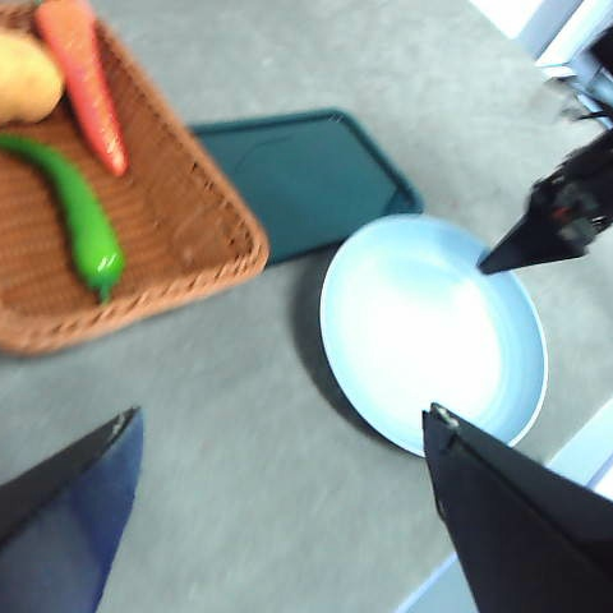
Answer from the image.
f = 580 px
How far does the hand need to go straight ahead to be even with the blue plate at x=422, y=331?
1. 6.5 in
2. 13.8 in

2

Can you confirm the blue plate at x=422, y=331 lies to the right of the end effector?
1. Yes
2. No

1

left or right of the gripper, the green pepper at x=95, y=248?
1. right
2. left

2

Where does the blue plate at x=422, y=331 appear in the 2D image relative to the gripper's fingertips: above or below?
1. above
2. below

1

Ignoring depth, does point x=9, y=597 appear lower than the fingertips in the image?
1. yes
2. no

1

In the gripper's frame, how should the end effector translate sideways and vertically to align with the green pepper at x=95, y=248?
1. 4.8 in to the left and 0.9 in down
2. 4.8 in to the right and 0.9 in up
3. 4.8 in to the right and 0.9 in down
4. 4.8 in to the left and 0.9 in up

1

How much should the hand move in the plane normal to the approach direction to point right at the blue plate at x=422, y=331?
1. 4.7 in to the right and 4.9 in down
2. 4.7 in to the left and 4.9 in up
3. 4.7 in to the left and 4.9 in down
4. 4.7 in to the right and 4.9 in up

1

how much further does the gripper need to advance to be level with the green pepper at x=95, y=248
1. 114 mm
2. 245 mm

2

